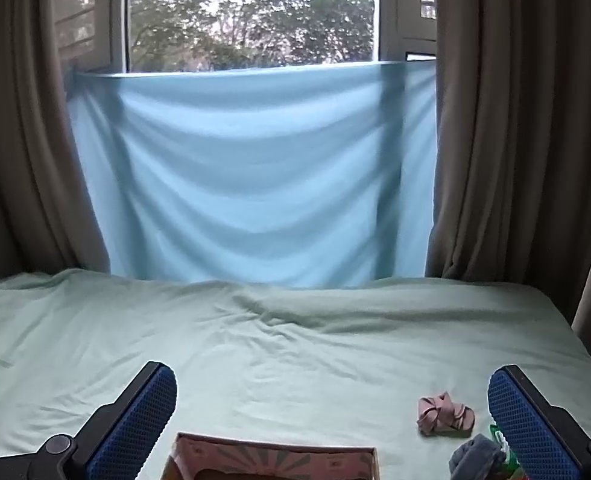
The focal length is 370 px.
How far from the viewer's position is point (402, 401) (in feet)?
2.156

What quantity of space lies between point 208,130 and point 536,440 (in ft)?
3.826

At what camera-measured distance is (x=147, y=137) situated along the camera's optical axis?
1.147m

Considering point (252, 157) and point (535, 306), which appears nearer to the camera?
point (535, 306)

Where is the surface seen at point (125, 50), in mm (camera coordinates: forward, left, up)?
(1069, 597, 654)

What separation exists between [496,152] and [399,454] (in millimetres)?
718

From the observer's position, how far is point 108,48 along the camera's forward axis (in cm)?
104.5

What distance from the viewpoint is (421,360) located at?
0.749 metres

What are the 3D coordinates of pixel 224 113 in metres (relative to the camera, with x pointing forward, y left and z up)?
(1.089, 0.223, 0.389)

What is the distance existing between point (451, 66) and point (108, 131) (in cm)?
109.4

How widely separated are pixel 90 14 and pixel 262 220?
1.002m

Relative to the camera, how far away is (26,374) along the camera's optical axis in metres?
0.727

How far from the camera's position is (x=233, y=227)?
1.237 m

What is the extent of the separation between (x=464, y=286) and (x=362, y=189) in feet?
1.424

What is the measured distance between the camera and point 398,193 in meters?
1.136

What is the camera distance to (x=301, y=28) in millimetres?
1009

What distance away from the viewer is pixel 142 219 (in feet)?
4.178

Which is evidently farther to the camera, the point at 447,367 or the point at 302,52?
the point at 302,52

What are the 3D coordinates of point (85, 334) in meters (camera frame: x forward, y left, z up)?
(0.876, 0.580, -0.246)

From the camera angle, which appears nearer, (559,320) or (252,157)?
(559,320)

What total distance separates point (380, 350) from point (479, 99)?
640 millimetres

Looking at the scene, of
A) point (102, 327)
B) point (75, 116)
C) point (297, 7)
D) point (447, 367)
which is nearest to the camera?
point (447, 367)

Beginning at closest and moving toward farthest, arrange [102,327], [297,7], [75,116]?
[102,327] → [297,7] → [75,116]
